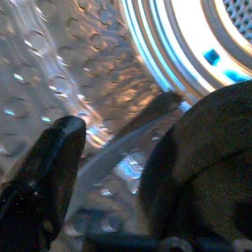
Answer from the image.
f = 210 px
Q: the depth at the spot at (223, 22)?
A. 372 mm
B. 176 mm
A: A.
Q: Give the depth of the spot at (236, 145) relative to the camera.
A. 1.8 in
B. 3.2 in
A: B.
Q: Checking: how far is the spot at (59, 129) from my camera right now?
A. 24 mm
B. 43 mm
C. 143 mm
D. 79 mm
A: D.
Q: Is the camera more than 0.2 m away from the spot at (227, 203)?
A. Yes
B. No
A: B.
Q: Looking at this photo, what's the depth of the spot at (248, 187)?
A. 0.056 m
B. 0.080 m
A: B.
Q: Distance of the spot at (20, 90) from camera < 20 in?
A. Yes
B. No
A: A.
